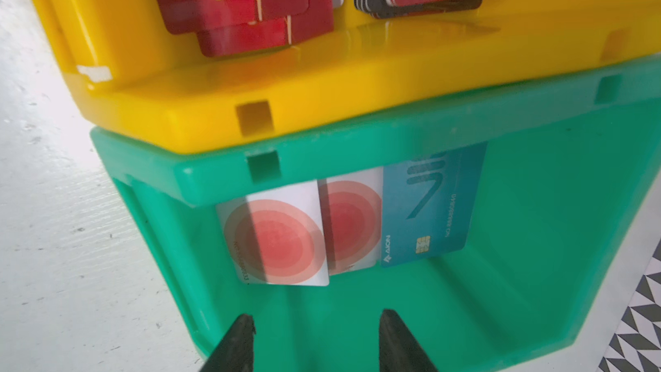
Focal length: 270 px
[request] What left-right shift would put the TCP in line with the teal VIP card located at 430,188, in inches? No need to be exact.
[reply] 3 to the right
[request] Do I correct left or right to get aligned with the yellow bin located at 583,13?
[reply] right
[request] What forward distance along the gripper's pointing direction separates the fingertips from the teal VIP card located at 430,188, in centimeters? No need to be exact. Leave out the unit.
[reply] 6
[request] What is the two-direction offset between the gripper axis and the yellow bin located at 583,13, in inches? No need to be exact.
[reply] 3 to the right / 4 up
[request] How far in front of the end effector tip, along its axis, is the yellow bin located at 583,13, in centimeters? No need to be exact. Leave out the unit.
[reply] 3
